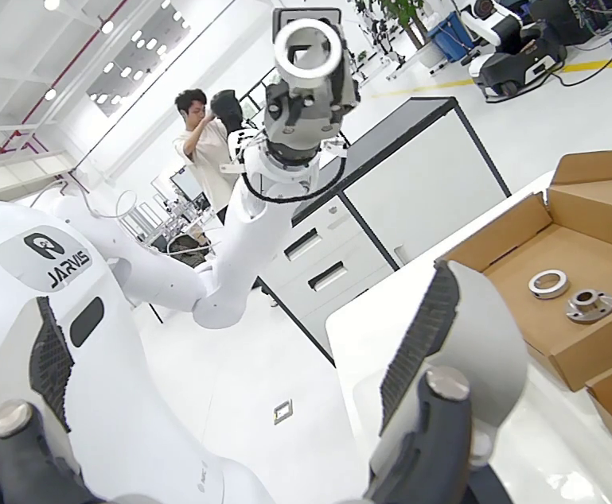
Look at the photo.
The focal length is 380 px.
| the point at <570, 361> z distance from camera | 45 centimeters |
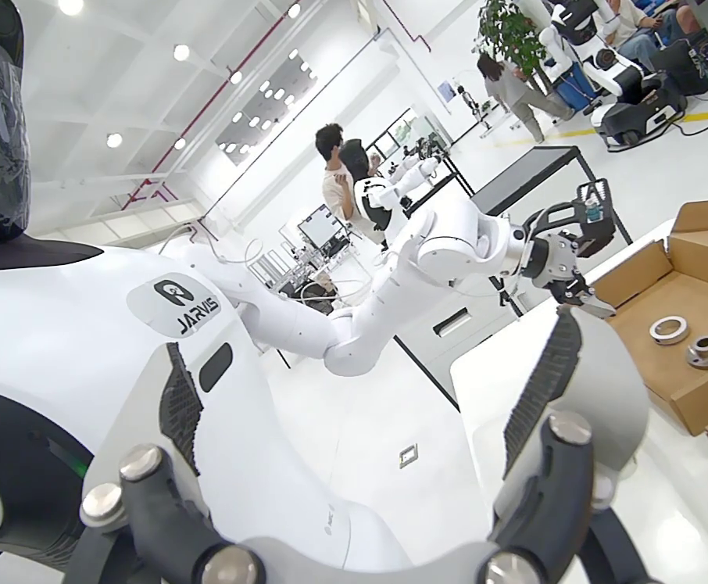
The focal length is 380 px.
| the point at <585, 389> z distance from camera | 7 centimeters |
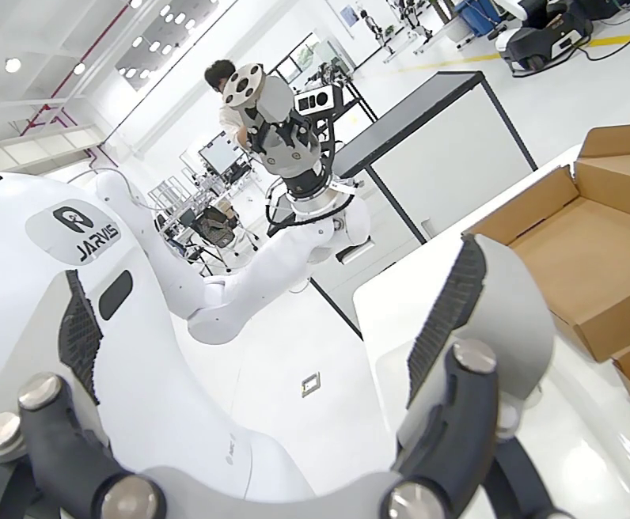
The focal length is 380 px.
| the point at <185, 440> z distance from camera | 37 centimeters |
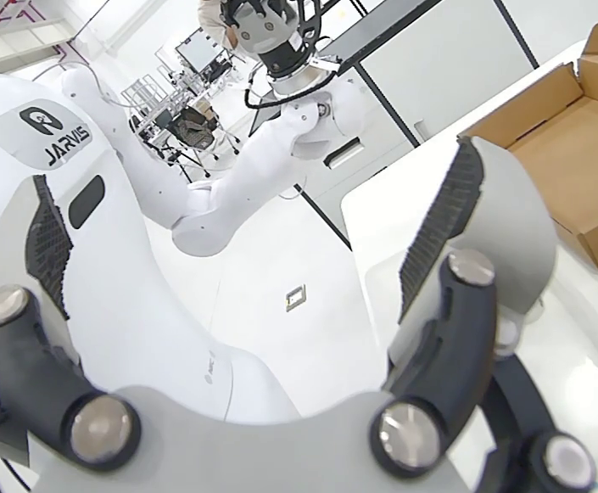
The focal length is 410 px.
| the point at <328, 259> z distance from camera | 218 centimeters |
